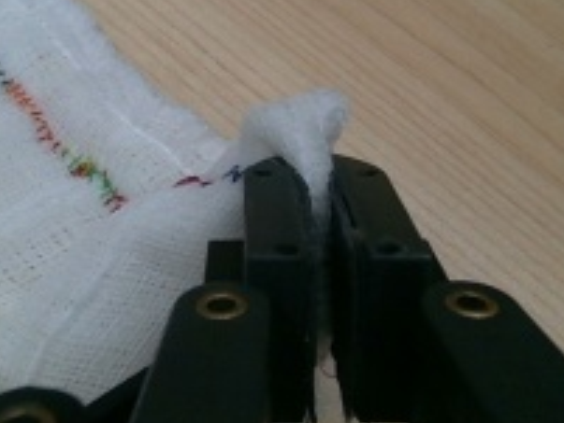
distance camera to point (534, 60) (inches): 7
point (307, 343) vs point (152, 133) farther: point (152, 133)
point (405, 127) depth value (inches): 6
